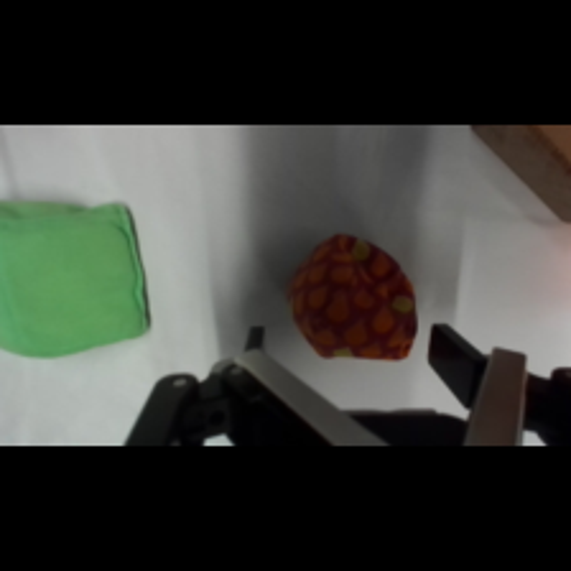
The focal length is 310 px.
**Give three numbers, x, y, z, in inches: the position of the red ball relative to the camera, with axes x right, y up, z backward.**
(1.3, -0.1, -5.9)

